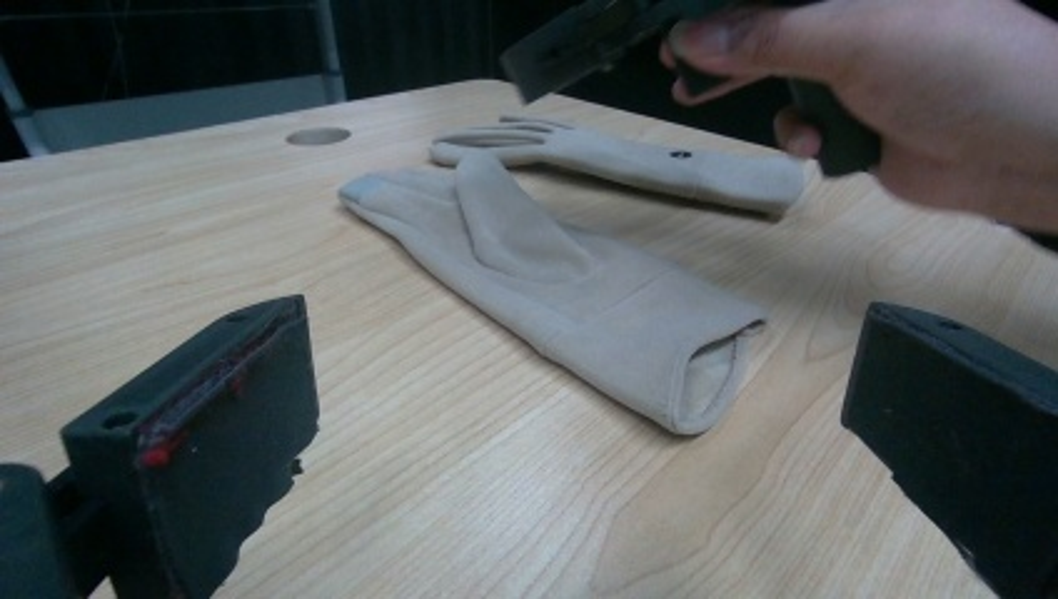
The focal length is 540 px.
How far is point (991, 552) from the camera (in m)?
0.066
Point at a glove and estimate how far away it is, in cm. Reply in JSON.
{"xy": [754, 183], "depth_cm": 33.1}
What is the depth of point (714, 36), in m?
0.189
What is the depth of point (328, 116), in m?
0.486
